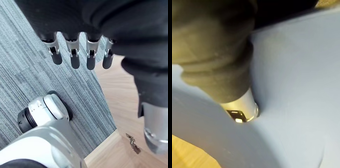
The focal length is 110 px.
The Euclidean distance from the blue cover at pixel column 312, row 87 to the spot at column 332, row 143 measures 63 mm.
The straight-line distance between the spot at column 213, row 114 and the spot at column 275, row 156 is 86 mm.
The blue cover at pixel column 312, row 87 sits 68 mm from the camera.
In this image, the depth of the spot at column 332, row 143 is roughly 91 mm.
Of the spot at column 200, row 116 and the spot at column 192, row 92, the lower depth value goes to the spot at column 192, row 92.
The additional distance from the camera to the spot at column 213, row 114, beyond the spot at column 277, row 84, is 43 mm.
